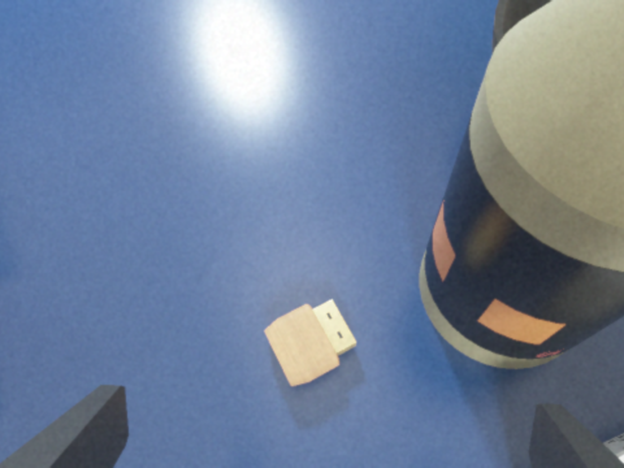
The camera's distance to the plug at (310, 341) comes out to 0.17 meters.
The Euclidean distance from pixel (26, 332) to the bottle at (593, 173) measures 0.20 meters.
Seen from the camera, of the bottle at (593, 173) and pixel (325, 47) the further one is pixel (325, 47).
